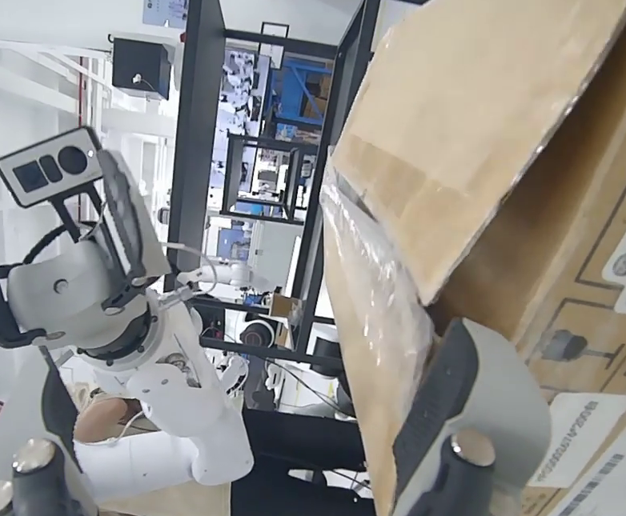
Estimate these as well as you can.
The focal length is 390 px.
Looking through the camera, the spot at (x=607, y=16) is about 10 cm away.
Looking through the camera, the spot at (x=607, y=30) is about 10 cm away.
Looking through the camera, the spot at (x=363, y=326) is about 19 cm away.
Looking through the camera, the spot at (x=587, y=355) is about 13 cm away.
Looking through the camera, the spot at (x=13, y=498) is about 6 cm away.
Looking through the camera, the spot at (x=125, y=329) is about 24 cm away.
